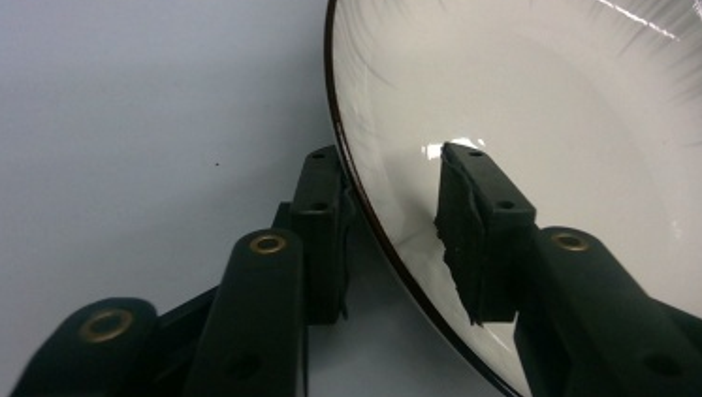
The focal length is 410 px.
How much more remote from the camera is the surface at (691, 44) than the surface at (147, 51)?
Roughly 4.4 cm.

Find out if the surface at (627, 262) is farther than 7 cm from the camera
yes

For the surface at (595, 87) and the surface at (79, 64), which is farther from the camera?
My answer is the surface at (595, 87).

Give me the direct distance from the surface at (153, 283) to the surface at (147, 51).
About 6.3 cm.

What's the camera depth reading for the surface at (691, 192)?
Its depth is about 15.3 cm.

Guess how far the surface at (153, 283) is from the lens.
Its depth is about 9.3 cm.

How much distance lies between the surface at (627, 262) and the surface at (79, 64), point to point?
approx 17.3 cm

